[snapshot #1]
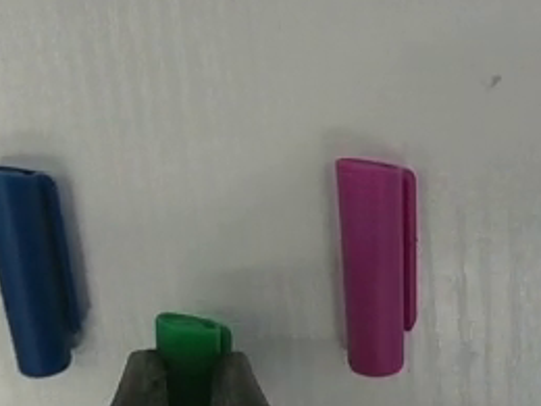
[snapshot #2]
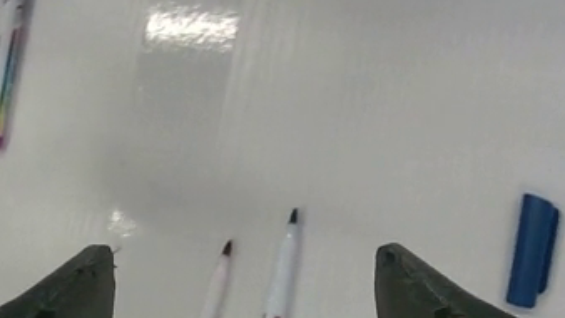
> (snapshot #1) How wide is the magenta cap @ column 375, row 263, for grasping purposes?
About 1.5 cm
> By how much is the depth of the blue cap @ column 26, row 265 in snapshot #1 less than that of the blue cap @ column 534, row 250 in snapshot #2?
8.9 cm
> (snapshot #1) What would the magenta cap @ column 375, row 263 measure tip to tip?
About 4.1 cm
